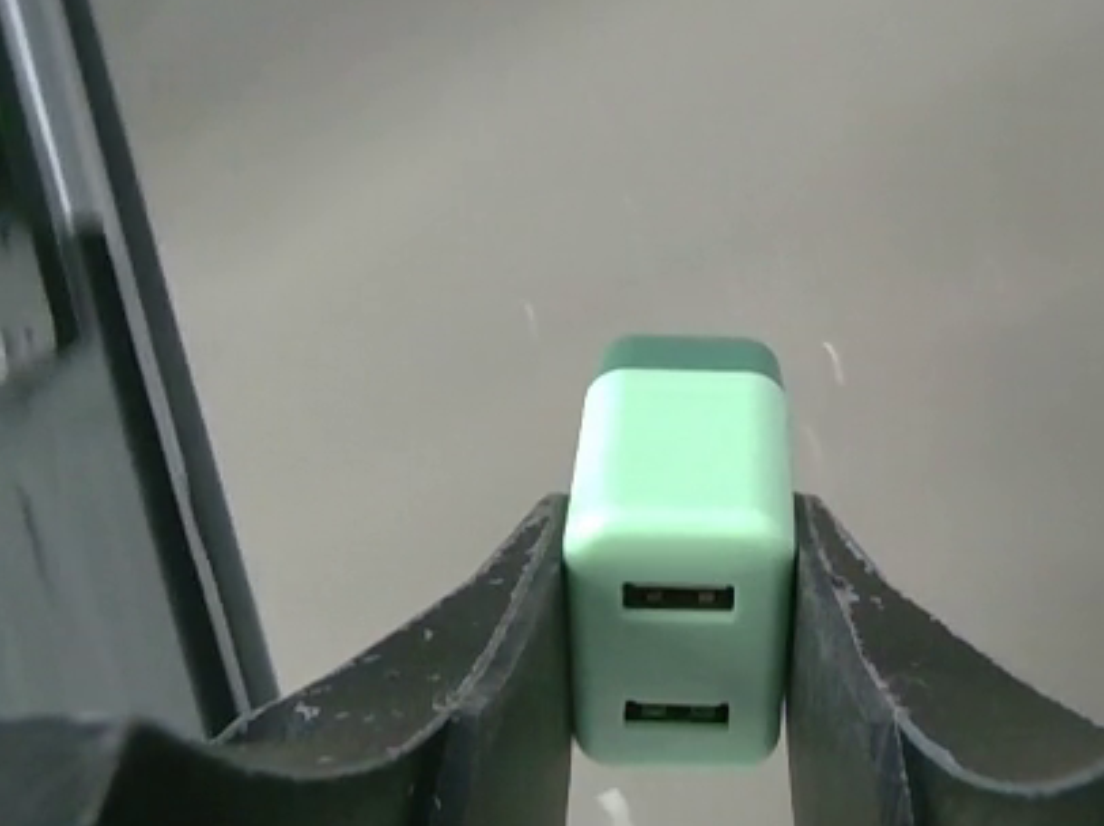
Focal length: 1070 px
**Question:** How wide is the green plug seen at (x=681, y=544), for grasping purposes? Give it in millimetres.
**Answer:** approximately 26 mm

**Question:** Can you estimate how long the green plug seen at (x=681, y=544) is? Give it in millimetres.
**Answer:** approximately 55 mm

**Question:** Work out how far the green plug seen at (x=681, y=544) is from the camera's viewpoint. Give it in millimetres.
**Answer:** approximately 118 mm

